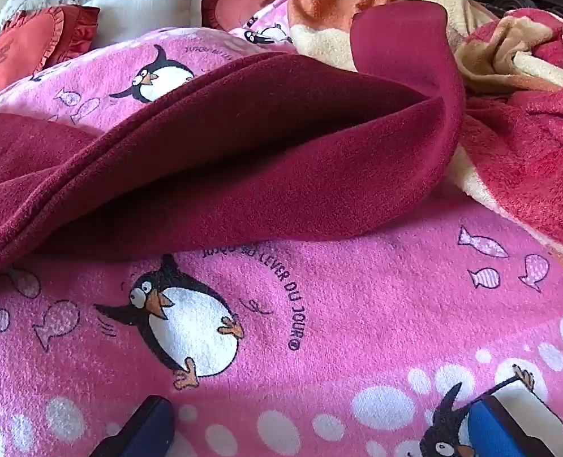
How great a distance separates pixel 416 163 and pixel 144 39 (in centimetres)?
17.1

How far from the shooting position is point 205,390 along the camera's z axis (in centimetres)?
9.2

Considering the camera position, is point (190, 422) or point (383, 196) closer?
point (190, 422)

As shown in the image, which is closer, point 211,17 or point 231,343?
point 231,343

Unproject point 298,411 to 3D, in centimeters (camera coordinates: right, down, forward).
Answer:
(0.4, 4.9, 8.4)

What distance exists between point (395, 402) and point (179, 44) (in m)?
0.196

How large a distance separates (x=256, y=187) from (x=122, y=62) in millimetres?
129

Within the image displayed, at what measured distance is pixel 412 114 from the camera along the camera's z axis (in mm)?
112

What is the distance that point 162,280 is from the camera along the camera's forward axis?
11.6 centimetres

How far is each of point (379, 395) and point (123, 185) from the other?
0.100m

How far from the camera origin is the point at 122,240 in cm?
11.9

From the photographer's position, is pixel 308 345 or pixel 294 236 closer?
pixel 308 345

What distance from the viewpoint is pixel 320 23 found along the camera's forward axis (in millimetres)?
274

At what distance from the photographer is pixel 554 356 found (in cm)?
8.2

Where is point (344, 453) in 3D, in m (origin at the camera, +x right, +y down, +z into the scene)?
(0.015, 0.056, 0.074)

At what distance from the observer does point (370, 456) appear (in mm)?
72

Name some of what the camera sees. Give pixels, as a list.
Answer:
- garment [200, 166]
- red cushion [25, 43]
- white pillow [149, 3]

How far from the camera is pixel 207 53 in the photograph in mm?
164
